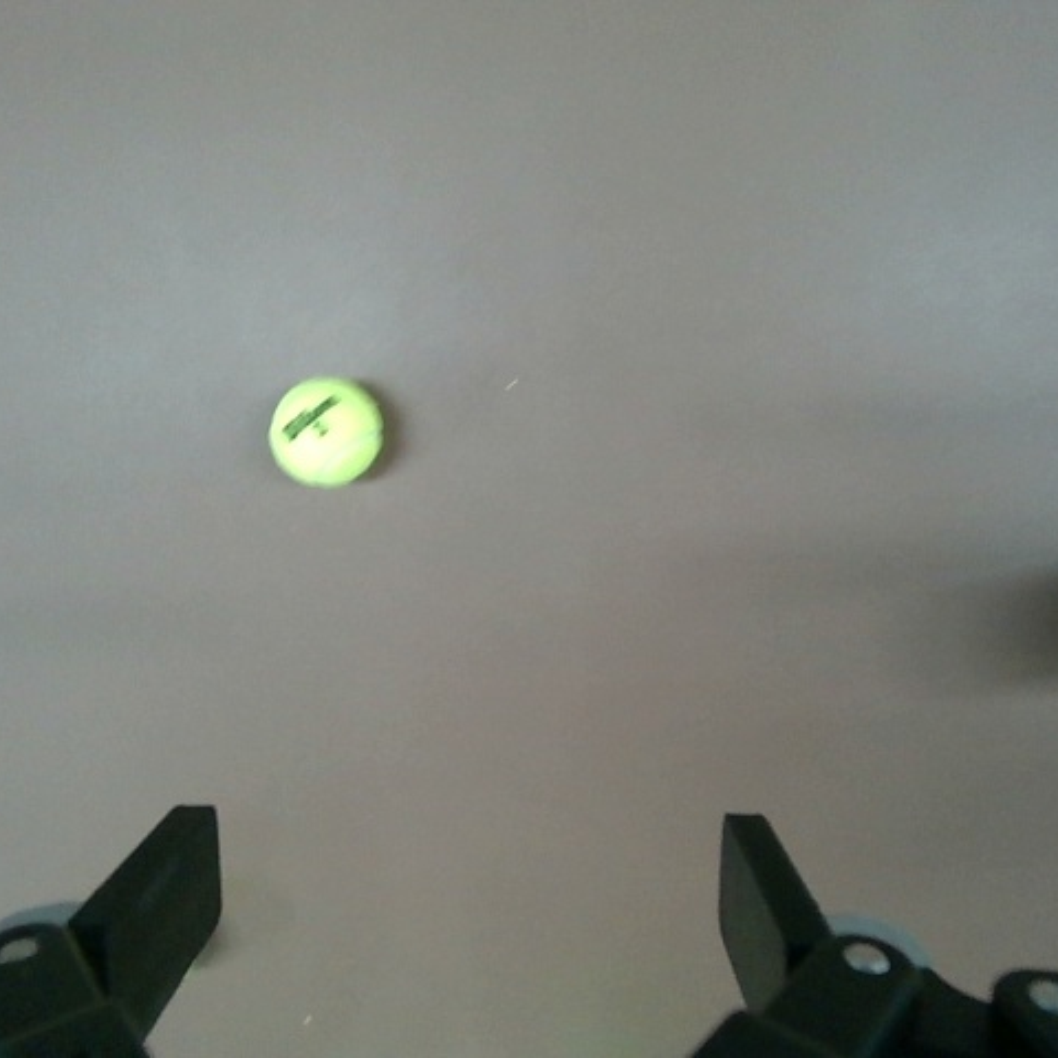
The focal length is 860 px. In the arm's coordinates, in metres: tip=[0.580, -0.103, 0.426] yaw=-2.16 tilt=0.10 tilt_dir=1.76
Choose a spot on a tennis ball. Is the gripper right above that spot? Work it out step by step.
Tennis ball: at (325, 435)
Where the gripper would land: (556, 528)
Gap right in the picture ≈ -0.141 m
Gap up in the picture ≈ 0.068 m
Picture right, in the arm's axes = (cos(yaw), sin(yaw)) = (cos(-2.16), sin(-2.16)) = (-0.556, -0.831)
Picture up, in the arm's axes = (-sin(yaw), cos(yaw)) = (0.831, -0.556)
Move = gap right × picture right + gap up × picture up = -0.141 × (-0.556, -0.831) + 0.068 × (0.831, -0.556) = (0.135, 0.079) m
Goal = tip + move = (0.580, -0.103) + (0.135, 0.079) = (0.715, -0.024) m
Length of the move = √(0.135² + 0.079²) = 0.156 m
Lined up (within 0.02 m)? 0.156 ≥ 0.02, so no
